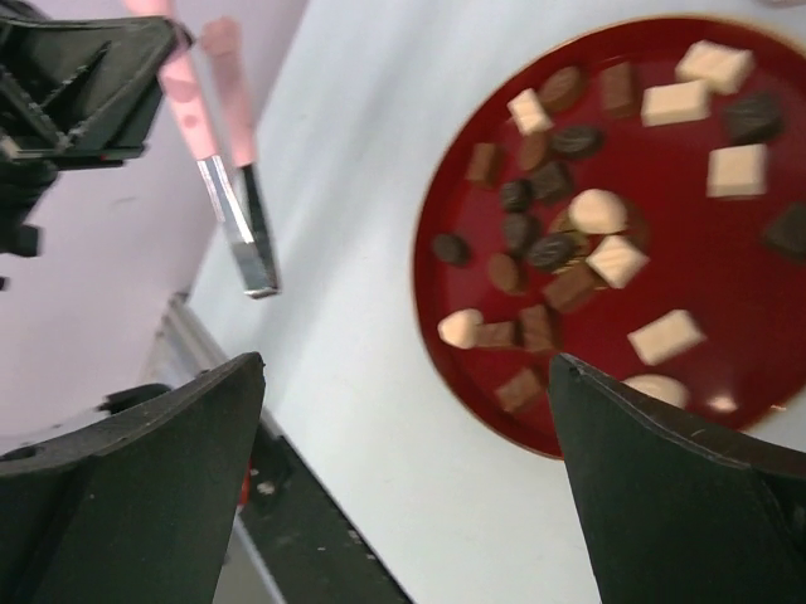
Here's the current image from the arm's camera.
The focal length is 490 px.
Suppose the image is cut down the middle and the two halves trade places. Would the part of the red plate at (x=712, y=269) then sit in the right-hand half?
No
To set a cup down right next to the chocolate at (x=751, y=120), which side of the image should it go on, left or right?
Right
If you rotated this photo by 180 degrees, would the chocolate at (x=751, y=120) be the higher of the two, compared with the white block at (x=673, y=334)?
No
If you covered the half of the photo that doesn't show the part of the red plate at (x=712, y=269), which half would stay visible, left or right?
Right
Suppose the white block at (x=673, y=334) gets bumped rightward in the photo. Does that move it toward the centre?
No
